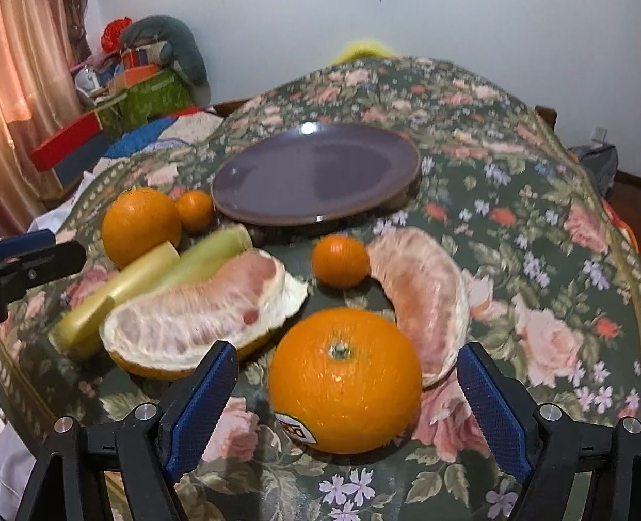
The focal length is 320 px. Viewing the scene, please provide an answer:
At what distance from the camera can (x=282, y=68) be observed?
1.391 metres

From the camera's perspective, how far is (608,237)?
0.207 m

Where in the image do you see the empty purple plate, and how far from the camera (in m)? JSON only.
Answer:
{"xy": [314, 173], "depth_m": 0.291}

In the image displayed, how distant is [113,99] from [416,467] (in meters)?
1.788

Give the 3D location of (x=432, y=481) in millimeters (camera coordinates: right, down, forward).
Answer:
(44, 91, 103)

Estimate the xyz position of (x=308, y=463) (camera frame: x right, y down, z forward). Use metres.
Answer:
(-0.006, 0.084, 0.113)

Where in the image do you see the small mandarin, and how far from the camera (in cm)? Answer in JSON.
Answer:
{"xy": [341, 261], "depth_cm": 17.5}

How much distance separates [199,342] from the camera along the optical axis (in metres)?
0.143

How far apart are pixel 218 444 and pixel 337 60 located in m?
1.568

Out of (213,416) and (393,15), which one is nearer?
(213,416)

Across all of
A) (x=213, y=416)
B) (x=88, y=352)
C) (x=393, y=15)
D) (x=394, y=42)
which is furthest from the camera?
(x=394, y=42)

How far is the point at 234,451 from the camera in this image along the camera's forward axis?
118 mm

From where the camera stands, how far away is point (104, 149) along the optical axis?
37.26 inches

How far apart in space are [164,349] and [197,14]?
5.974 feet

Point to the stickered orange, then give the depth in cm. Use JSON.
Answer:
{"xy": [345, 380], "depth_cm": 10.4}

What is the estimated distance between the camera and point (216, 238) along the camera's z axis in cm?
19.2

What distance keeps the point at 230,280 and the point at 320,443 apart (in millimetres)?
104

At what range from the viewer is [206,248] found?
18.7 cm

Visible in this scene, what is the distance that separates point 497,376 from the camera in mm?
78

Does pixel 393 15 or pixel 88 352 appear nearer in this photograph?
pixel 88 352
